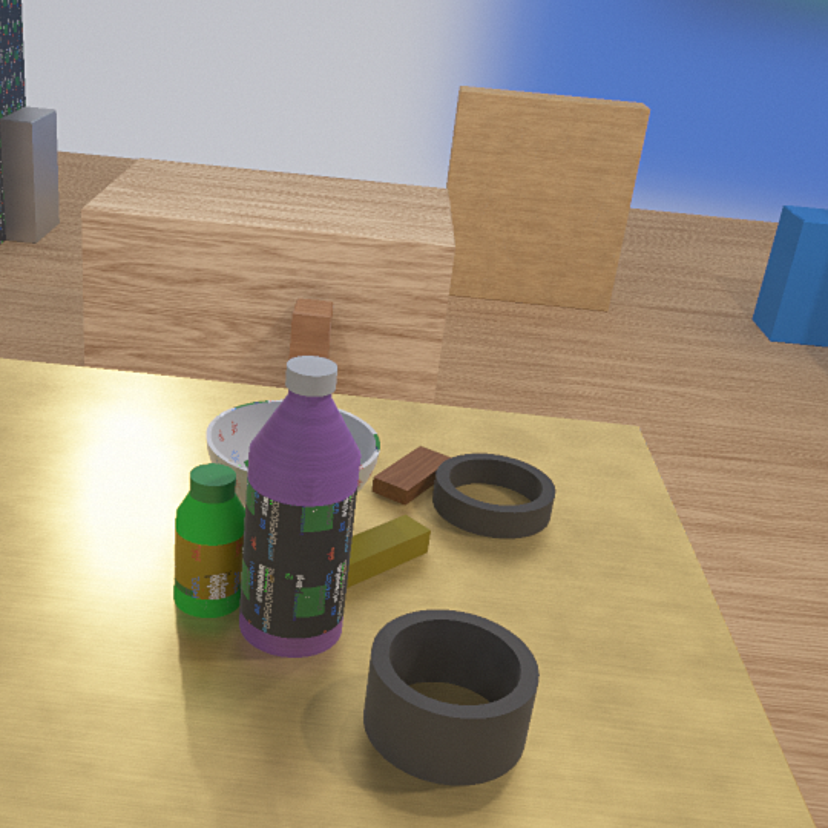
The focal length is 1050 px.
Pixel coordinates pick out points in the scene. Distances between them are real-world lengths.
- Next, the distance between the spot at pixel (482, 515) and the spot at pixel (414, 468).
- 89 mm.
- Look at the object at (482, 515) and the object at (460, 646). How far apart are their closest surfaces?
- 173 mm.
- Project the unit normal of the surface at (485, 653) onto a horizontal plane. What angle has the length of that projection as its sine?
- 90 deg.
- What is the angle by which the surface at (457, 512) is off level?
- 90 deg.
